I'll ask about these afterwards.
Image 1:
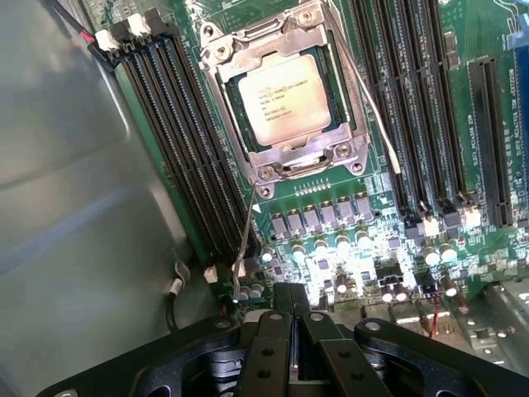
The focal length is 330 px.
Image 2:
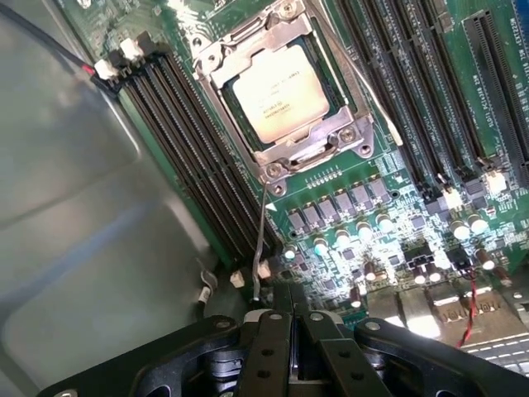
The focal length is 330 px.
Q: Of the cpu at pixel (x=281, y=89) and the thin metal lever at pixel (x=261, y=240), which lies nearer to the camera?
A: the cpu
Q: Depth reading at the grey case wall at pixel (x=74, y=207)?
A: 14.8 centimeters
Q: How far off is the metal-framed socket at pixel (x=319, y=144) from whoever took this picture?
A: 17.7 centimeters
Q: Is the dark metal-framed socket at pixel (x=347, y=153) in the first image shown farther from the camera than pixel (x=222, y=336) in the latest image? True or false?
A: true
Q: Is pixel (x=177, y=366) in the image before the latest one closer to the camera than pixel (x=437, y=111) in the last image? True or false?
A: true
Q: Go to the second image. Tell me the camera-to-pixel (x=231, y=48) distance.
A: 17.1 centimeters
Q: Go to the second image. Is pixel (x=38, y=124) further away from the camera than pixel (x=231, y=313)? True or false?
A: false
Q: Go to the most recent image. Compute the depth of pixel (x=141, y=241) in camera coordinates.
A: 17.8 centimeters
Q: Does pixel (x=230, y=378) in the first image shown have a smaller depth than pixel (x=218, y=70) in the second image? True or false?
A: true
